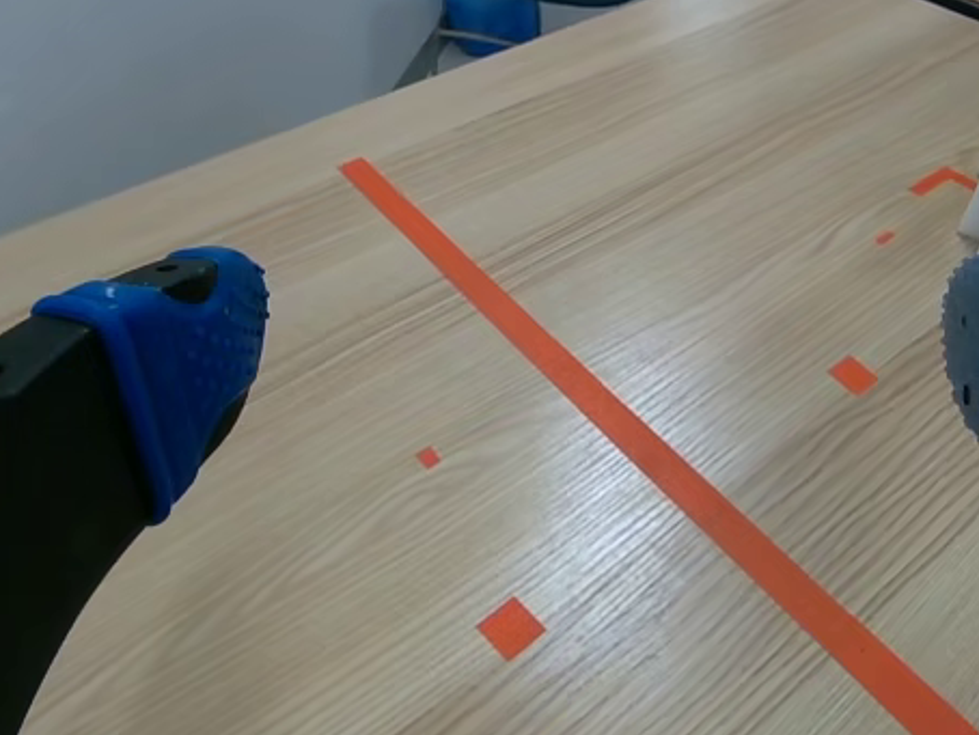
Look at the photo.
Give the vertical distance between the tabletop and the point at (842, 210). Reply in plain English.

It's 0.000 metres up.

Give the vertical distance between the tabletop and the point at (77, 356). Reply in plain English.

It's 0.270 metres up.

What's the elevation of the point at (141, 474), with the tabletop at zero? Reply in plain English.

Its height is 0.251 metres.

